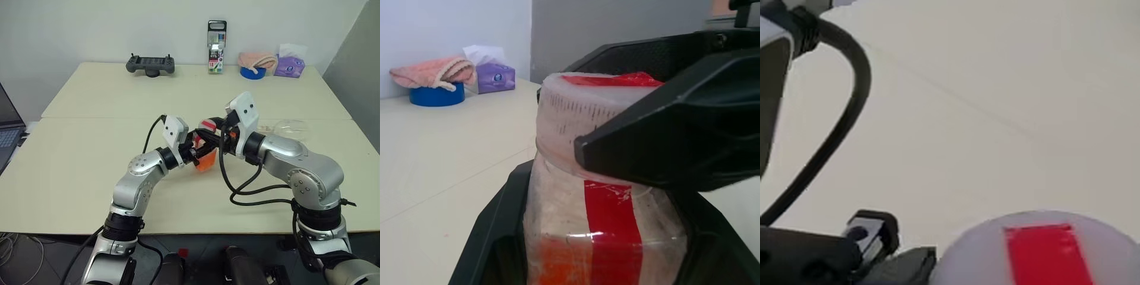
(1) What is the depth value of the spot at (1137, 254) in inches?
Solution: From where the picture was taken, the spot at (1137, 254) is about 3.4 inches away.
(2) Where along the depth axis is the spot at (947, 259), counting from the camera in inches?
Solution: The z-distance from the camera to the spot at (947, 259) is 3.5 inches.
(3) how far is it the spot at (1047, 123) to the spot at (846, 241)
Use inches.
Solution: The straight-line distance between the spot at (1047, 123) and the spot at (846, 241) is 13.2 inches.
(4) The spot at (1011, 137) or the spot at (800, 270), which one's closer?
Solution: Looking at the spot at (800, 270) and the spot at (1011, 137), the camera sits closer to the spot at (800, 270).
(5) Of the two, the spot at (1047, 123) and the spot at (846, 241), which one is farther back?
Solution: From the camera's viewpoint, the farther of the spot at (1047, 123) and the spot at (846, 241) is the spot at (1047, 123).
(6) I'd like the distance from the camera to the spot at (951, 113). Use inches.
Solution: The camera's distance to the spot at (951, 113) comes out to 19.1 inches.
